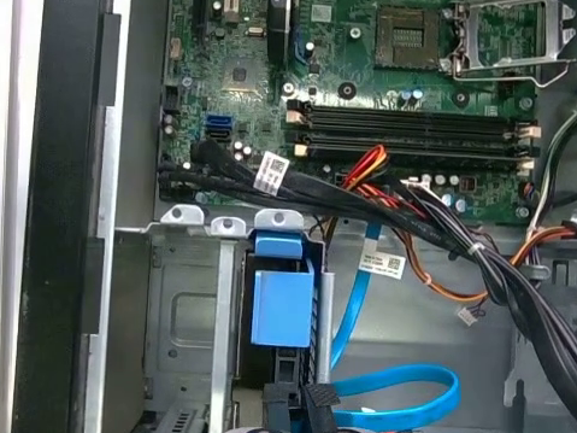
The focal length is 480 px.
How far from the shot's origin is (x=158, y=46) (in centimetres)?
29.3

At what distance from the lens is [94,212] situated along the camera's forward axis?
15.5 cm

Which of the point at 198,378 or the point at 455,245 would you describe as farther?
the point at 198,378

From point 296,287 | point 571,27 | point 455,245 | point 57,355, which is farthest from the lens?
point 571,27

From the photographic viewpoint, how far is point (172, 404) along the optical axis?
0.314 meters

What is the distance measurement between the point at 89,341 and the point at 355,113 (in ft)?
0.713

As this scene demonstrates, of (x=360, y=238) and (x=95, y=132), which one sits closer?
(x=95, y=132)

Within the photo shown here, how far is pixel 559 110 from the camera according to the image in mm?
332

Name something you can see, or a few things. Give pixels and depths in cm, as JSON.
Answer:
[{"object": "disk", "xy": [281, 309], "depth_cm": 16.9}]

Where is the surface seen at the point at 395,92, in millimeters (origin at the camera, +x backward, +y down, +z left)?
(-319, -82, -70)

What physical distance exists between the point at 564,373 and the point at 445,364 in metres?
0.126

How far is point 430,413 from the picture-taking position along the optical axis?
0.556ft

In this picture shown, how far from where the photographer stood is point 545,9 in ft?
1.006

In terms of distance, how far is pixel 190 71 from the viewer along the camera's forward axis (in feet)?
1.024

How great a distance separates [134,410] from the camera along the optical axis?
0.908ft

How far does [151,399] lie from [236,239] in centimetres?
19.7

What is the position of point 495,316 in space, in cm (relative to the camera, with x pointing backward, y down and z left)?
(-32.9, 6.8, -14.0)

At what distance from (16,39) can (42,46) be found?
0.218 metres
